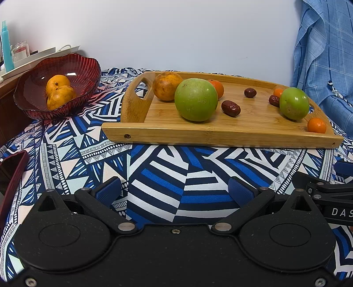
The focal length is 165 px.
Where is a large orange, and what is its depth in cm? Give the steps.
Location: (166, 86)
Edges: (159, 99), (172, 71)
Apparent size = sqrt((172 - 159)^2 + (99 - 71)^2) = 31 px
True size: about 5.0 cm
Depth = focal length * true size / apparent size = 165 * 5.0 / 31 = 26.6 cm
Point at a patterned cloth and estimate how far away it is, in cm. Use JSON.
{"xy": [180, 176], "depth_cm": 16.2}
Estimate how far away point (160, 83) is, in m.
0.251
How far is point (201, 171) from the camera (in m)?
0.166
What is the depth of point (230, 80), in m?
0.379
